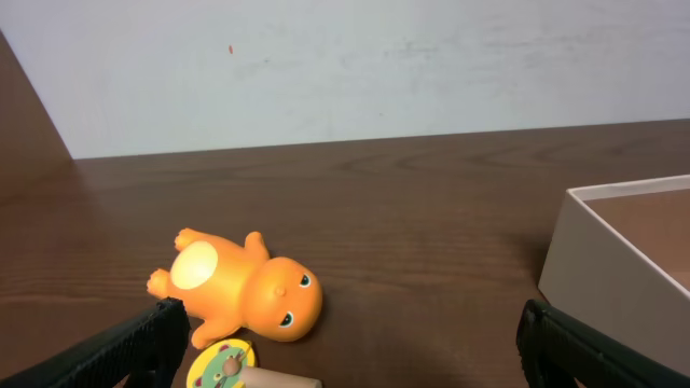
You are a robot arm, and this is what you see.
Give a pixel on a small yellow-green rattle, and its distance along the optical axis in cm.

(221,364), 25.8 cm

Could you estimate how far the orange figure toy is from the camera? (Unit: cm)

26.6

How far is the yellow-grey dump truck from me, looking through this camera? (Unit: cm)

no yellow-grey dump truck visible

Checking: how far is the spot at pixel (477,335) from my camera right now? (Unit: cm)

27.2

